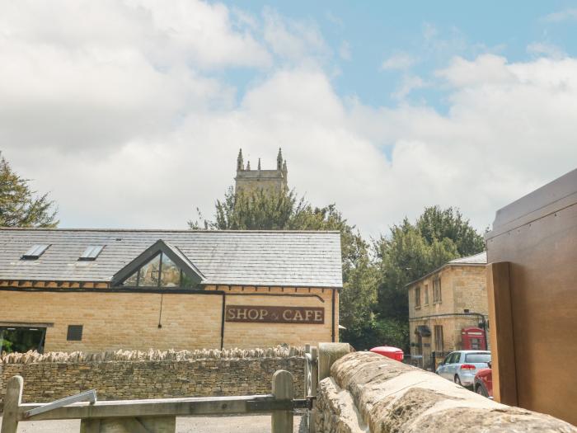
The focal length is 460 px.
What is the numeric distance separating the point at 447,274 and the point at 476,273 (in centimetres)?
148

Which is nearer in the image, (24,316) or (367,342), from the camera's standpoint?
(24,316)

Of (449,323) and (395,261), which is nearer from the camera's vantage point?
(449,323)

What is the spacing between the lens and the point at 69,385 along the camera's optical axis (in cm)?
1323

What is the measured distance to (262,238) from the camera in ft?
71.3

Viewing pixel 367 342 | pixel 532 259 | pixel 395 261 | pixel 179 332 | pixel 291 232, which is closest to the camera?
pixel 532 259

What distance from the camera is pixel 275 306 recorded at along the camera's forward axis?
58.9ft

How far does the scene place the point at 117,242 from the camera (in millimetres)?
21297

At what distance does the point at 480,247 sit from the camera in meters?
40.1

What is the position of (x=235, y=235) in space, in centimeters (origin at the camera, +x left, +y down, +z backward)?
(256, 91, -2217)

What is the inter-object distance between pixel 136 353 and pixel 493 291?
13182 mm

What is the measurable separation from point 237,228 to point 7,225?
55.4 feet

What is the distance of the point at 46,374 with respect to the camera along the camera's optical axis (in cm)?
1328

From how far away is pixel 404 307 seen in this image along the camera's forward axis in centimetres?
3662

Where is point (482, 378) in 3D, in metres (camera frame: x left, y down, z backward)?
(-5.27, 4.39, -12.51)

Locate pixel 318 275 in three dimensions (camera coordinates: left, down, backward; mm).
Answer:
(-1218, 2402, -18641)

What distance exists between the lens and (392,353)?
1363 cm

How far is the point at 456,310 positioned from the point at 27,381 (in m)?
19.6

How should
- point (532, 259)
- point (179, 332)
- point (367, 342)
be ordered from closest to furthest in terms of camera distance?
point (532, 259), point (179, 332), point (367, 342)

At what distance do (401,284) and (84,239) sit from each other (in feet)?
79.2

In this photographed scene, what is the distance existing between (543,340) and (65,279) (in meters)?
19.3

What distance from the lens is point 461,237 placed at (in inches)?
1624

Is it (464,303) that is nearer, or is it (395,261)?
(464,303)
